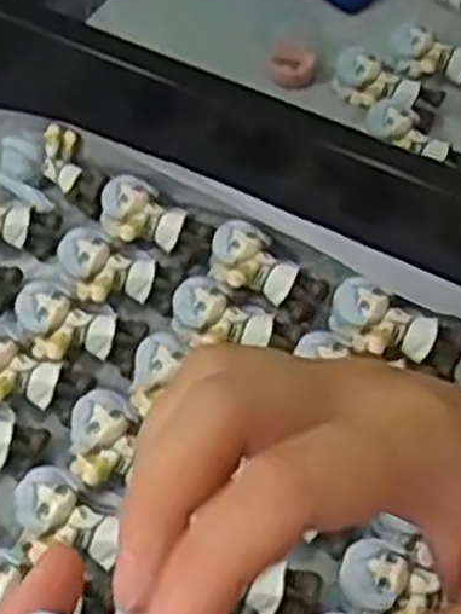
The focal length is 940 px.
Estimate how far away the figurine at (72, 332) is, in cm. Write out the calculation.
Endpoints: (13, 306), (134, 357)
Physical size ≈ 6.1 cm
Size in the image = √((134 − 13)² + (357 − 306)²) = 131 px
Distance from the camera = focal length × physical size ÷ size in the image = 940 × 6.1 ÷ 131 = 43.8 cm
